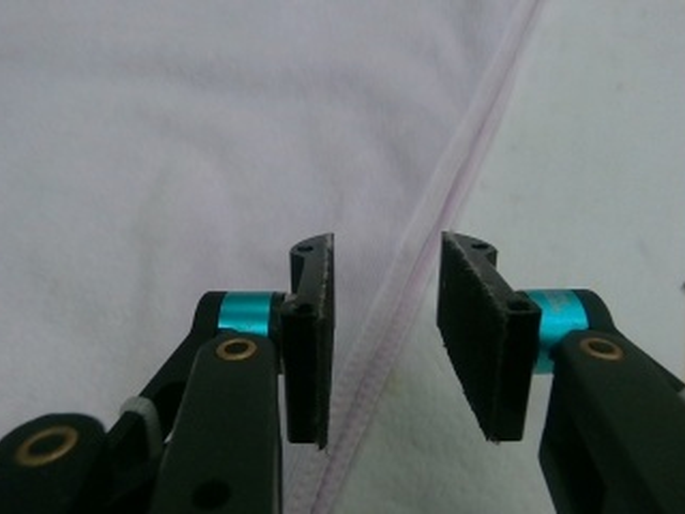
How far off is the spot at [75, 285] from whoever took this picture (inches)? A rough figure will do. 6 in
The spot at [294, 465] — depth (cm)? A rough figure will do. 11 cm
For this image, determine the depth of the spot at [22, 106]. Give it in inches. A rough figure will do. 8 in
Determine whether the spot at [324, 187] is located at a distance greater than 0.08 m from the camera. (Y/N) Y
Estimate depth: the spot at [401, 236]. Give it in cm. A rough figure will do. 15 cm
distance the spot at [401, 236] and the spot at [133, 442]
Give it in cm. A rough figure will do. 11 cm
